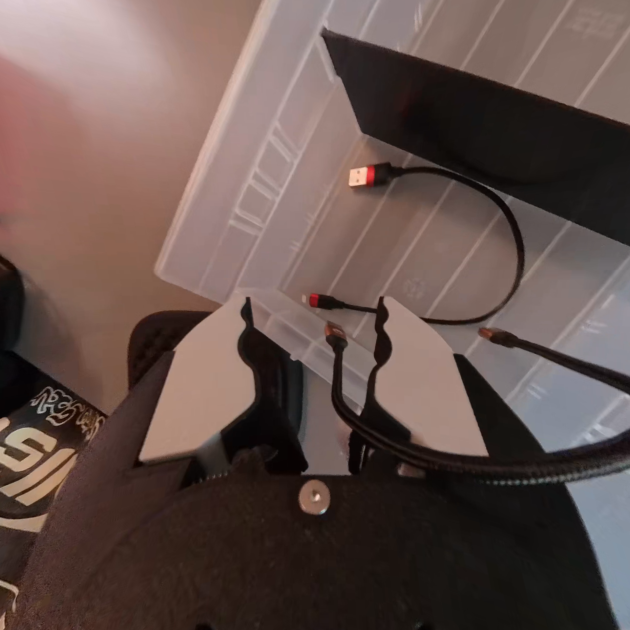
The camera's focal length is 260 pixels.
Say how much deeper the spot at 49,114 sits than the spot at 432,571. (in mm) 269
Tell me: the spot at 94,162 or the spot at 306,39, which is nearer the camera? spot at 306,39
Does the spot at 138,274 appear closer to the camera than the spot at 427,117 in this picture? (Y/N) N
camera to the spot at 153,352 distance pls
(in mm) 248
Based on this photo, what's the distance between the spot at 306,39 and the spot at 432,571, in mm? 183
